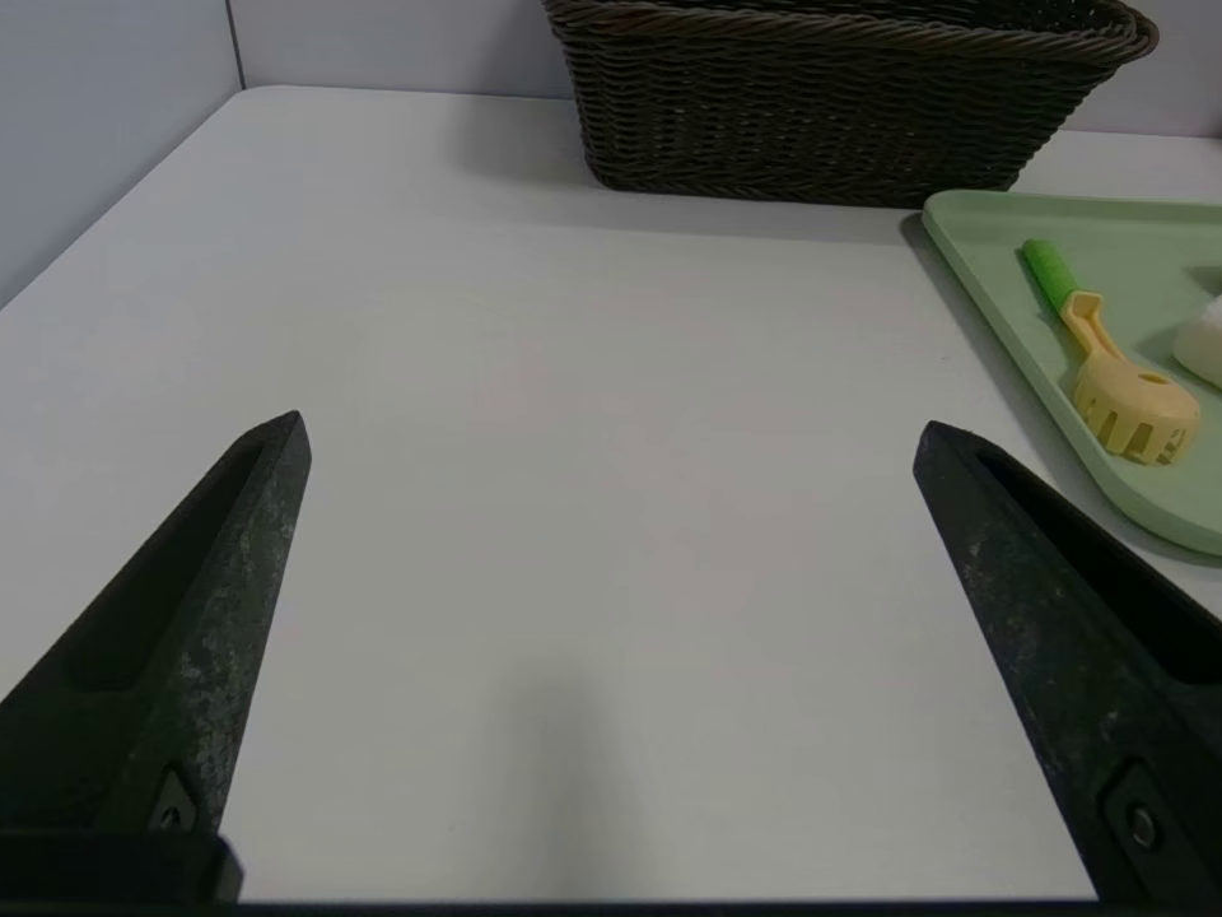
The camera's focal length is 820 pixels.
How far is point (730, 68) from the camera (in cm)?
38.9
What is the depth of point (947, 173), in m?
0.437
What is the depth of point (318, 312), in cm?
35.0
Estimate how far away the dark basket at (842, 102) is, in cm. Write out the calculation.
True span ≈ 24.7 cm
Opposite edges: (575, 104), (1080, 104)
Span in pixels = 1080 - 575 = 505 px
Depth = focal length · true span / span in pixels = 820 · 24.7 / 505 = 40.1 cm
